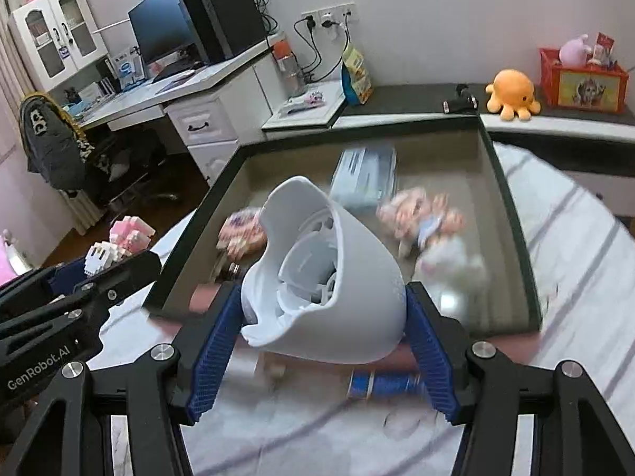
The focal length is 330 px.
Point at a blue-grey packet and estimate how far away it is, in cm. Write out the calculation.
Position in the image: (366, 171)
Endpoints: (332, 179), (395, 179)
Size in pixels = 395 - 332 = 63 px
Physical size ≈ 6.1 cm
Distance from the camera = focal length · physical size / size in pixels = 330 · 6.1 / 63 = 32.0 cm
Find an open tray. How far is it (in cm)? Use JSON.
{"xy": [511, 215], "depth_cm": 19.9}
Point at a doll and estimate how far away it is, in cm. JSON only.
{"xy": [424, 215], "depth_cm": 23.9}
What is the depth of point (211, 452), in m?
0.173
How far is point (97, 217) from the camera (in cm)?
205.1
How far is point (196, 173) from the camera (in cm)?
208.2
